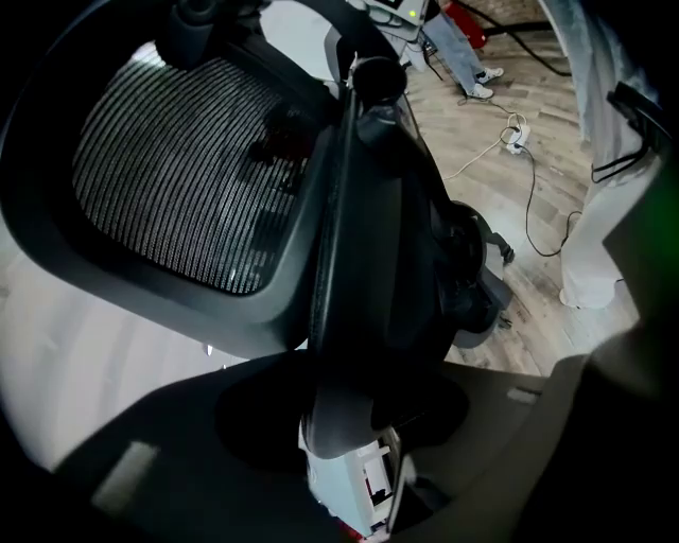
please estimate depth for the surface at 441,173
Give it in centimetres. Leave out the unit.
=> 103.2
